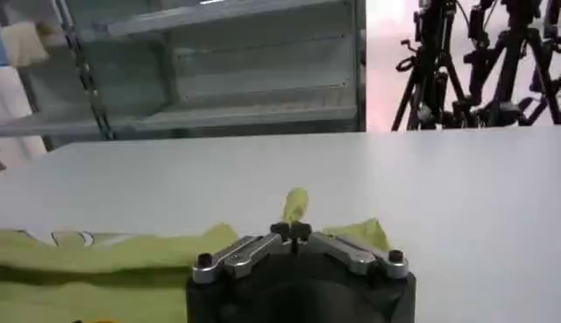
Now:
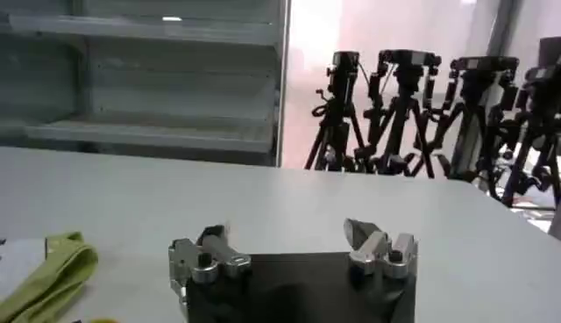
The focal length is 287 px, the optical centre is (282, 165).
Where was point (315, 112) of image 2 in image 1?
[400, 67]
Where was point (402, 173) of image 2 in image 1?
[516, 123]
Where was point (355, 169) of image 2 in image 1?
[456, 125]
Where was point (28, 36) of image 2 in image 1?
[123, 40]
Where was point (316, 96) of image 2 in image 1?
[402, 48]
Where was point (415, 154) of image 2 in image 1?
[532, 98]
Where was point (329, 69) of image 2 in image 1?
[416, 14]
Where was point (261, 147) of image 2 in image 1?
[345, 114]
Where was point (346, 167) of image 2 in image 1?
[445, 123]
